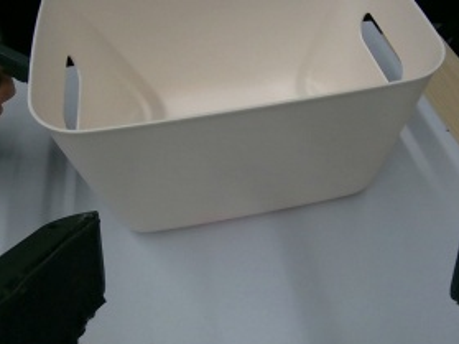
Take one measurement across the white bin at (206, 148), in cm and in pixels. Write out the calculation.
True span ~ 23.8 cm
Edges: (35, 116), (408, 116)
Apparent span = 408 - 35 = 373 px
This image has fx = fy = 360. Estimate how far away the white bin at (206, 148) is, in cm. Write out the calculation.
Depth = focal length * true span / apparent span = 360 * 23.8 / 373 = 23.0 cm
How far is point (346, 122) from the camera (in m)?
0.232
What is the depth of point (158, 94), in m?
0.395
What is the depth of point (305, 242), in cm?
31.7
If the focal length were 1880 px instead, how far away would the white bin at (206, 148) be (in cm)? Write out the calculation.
Depth = focal length * true span / apparent span = 1880 * 23.8 / 373 = 120.0 cm
